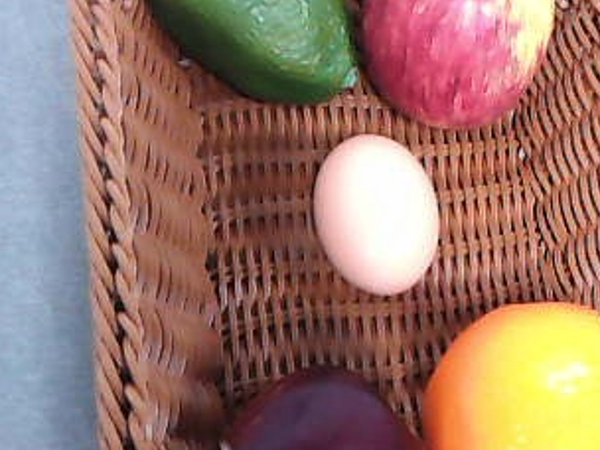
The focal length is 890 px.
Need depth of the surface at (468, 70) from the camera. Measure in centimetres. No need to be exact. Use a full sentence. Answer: The range from the camera to the surface at (468, 70) is 31 centimetres.
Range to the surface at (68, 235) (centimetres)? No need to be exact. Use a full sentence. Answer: The range from the camera to the surface at (68, 235) is 35 centimetres.
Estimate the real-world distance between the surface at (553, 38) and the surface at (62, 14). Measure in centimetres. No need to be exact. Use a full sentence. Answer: The distance of the surface at (553, 38) from the surface at (62, 14) is about 20 centimetres.
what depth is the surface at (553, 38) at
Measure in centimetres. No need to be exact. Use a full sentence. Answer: The surface at (553, 38) appears at a camera distance of 36 centimetres.
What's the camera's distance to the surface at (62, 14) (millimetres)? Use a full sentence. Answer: Seen from the camera, the surface at (62, 14) lies at a depth of 387 millimetres.
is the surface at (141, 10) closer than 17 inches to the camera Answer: yes
